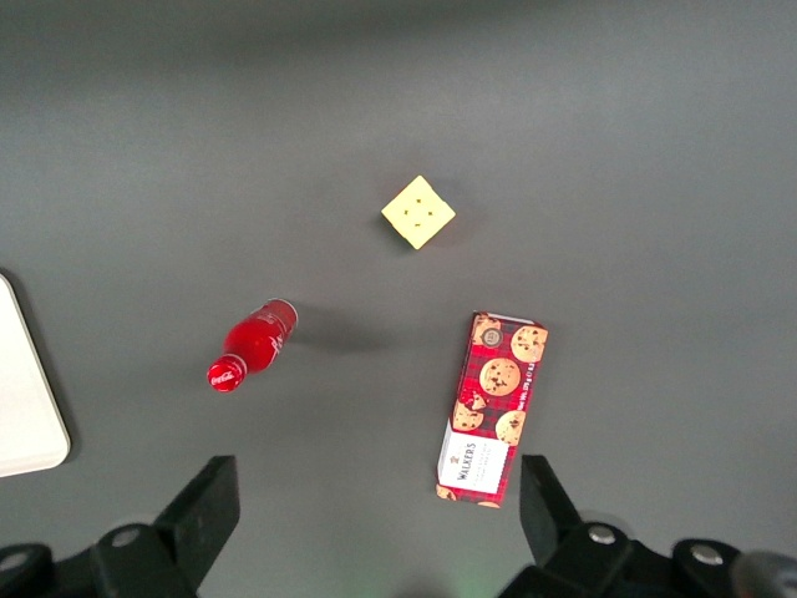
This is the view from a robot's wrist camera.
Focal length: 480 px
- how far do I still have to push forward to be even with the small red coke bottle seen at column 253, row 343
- Approx. 0.299 metres
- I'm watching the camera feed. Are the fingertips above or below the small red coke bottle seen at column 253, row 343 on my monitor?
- Below
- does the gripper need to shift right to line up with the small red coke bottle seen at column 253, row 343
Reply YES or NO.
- NO
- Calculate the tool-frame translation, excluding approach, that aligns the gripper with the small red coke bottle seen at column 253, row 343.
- Left: 0.135 metres, down: 0.027 metres
